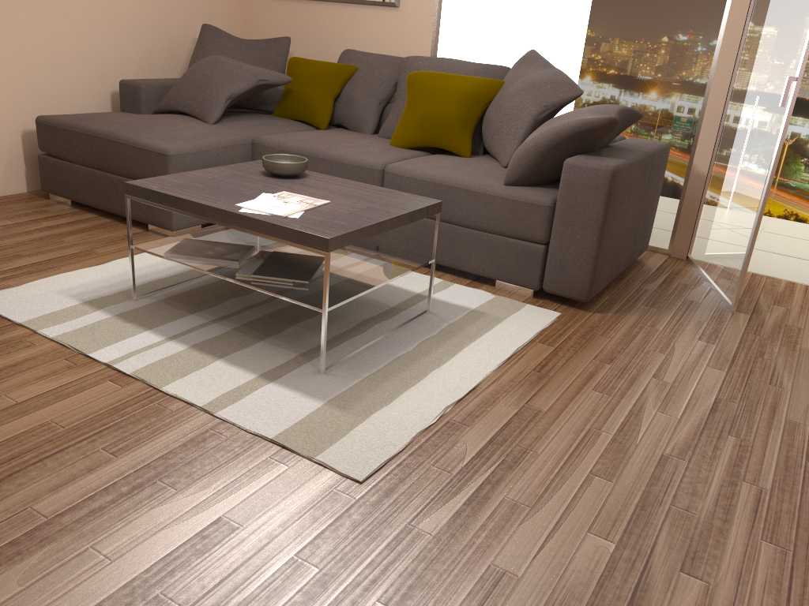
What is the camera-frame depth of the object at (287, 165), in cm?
341.2
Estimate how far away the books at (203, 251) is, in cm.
314.5
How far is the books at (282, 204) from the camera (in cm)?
290.3
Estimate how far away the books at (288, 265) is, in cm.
302.0
